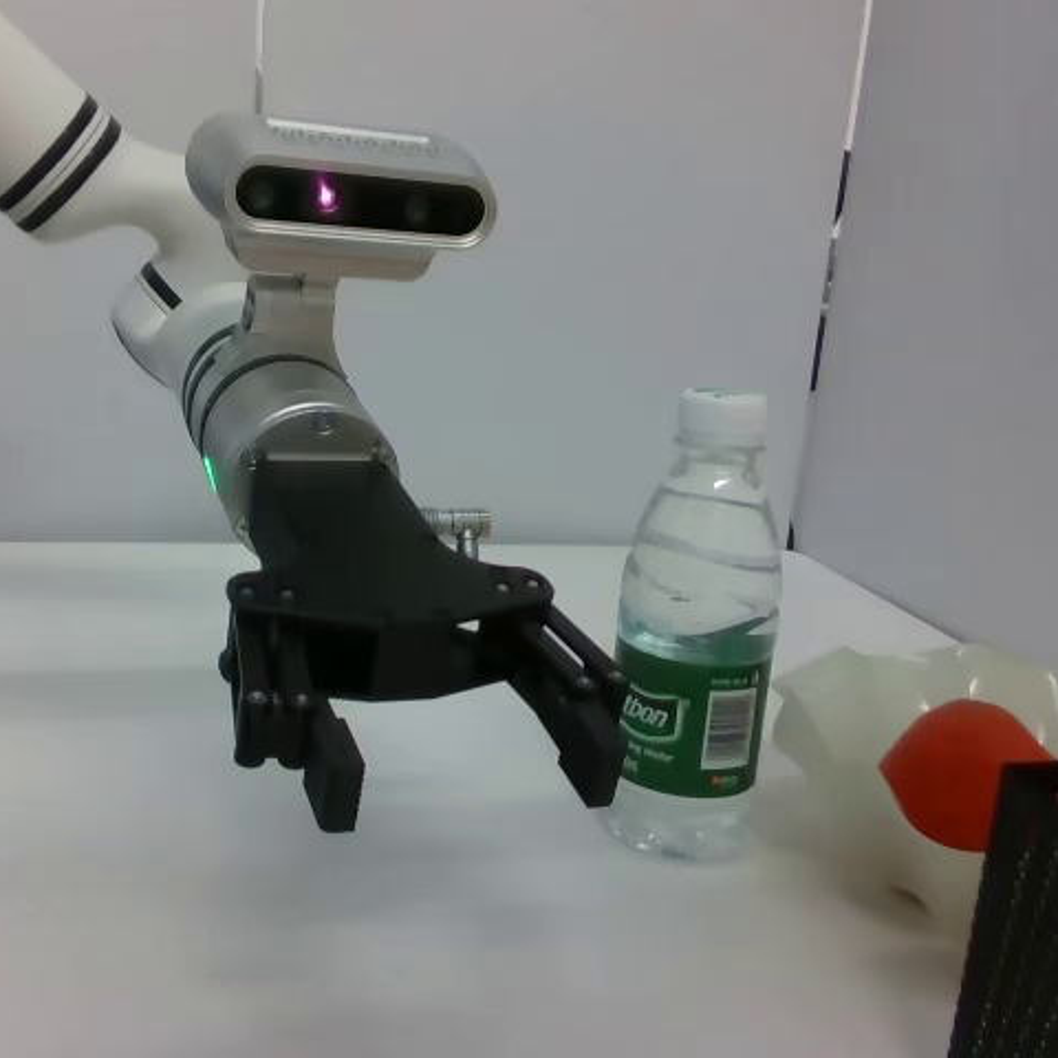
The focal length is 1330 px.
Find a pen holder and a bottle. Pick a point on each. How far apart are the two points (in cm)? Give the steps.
Pen holder: at (1043, 926), depth ~ 33.5 cm
Bottle: at (695, 664), depth ~ 49.4 cm
Offset across the image ~ 7.3 cm
Depth offset = 49.4 - 33.5 = 15.9 cm
Total distance = sqrt(offset across the image**2 + depth offset**2) = sqrt(7.3**2 + 15.9**2) = 17.5 cm
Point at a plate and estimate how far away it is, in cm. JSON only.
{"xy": [845, 717], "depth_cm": 57.2}
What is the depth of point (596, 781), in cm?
35.1
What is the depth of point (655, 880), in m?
0.504
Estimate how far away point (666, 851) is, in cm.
51.8
